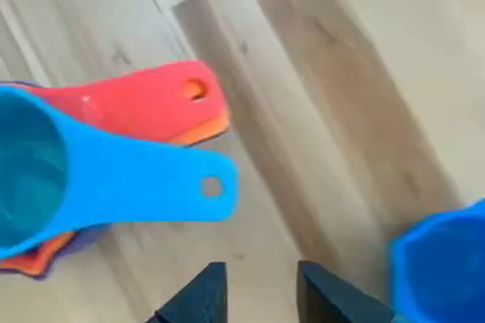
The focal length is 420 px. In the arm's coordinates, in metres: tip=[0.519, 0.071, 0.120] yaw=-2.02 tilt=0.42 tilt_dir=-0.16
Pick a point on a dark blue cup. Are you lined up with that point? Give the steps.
Dark blue cup: at (463, 273)
Where the gripper would land: (272, 250)
Error right in the image ≈ 0.094 m
Error up in the image ≈ -0.009 m
Image right, in the arm's axes = (cos(yaw), sin(yaw)) = (cos(-2.02), sin(-2.02)) = (-0.434, -0.901)
Image up, in the arm's axes = (-sin(yaw), cos(yaw)) = (0.901, -0.434)
Move = error right · image right + error up · image up = 0.094 · (-0.434, -0.901) + (-0.009) · (0.901, -0.434) = (-0.049, -0.081) m
Goal = tip + move = (0.519, 0.071) + (-0.049, -0.081) = (0.470, -0.010) m
Distance to move = √((-0.049)² + (-0.081)²) = 0.095 m
Lined up (within 0.02 m)? 0.095 ≥ 0.02, so no
